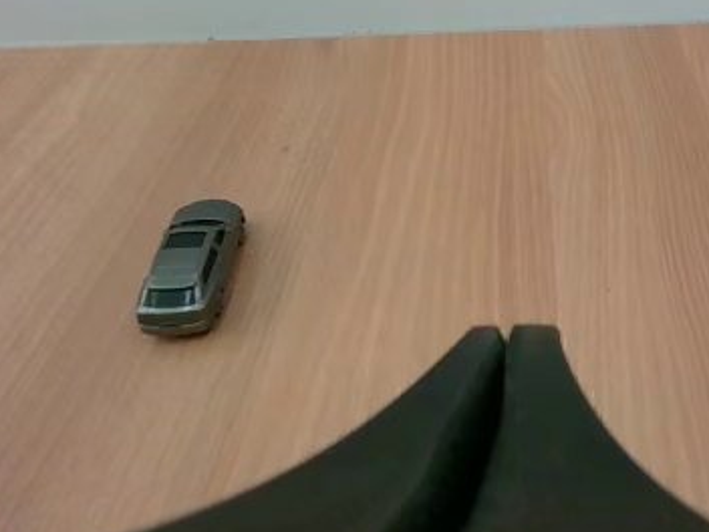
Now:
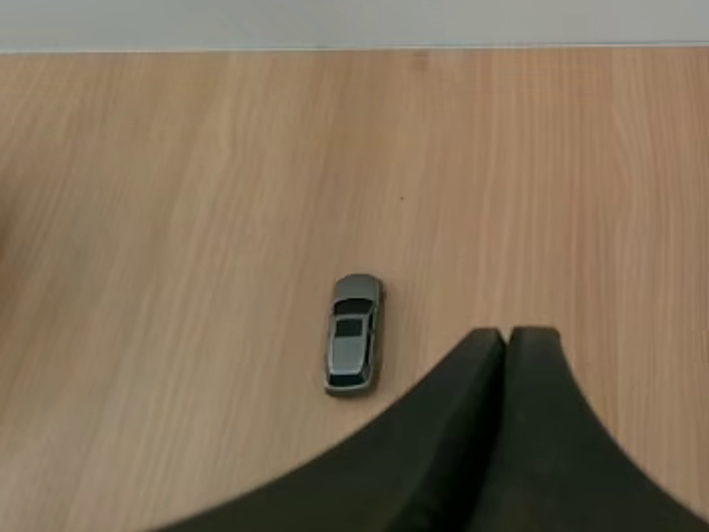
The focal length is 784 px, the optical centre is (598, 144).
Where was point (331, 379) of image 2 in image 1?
[148, 297]
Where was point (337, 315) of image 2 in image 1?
[170, 233]
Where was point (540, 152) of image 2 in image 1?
[459, 106]
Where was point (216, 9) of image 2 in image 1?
out of view
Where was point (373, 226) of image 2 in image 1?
[245, 173]
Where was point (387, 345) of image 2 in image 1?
[241, 282]
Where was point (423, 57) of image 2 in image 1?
[330, 43]
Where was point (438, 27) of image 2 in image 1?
[347, 5]
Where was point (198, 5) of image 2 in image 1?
out of view
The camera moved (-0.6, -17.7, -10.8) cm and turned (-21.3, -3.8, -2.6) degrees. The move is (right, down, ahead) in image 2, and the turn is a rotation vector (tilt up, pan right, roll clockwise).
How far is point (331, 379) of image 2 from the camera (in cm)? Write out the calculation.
Match in image 1: (148, 297)
Lens distortion: small
With the camera's turn undone = (148, 297) rotated by (21.3, 3.8, 2.6) degrees = (214, -17)
Parallax in y = -17 - 379 = -396 px
Pixels from centre = -17 - 144 = -161 px
Depth = (focal length * move down - pixels from centre * move ahead) / parallax = (784 * (-17.7) - (-161) * (-10.8)) / (-396) = (-13876.8 - 1738.8) / (-396) = -15615.6 / (-396) = 39.4 cm
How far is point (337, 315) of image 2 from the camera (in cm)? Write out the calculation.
Match in image 1: (170, 233)
Lens distortion: small
With the camera's turn undone = (170, 233) rotated by (21.3, 3.8, 2.6) degrees = (226, -80)
Parallax in y = -80 - 315 = -395 px
Pixels from centre = -80 - 144 = -224 px
Depth = (focal length * move down - pixels from centre * move ahead) / parallax = (784 * (-17.7) - (-224) * (-10.8)) / (-395) = (-13876.8 - 2419.2) / (-395) = -16296 / (-395) = 41.3 cm
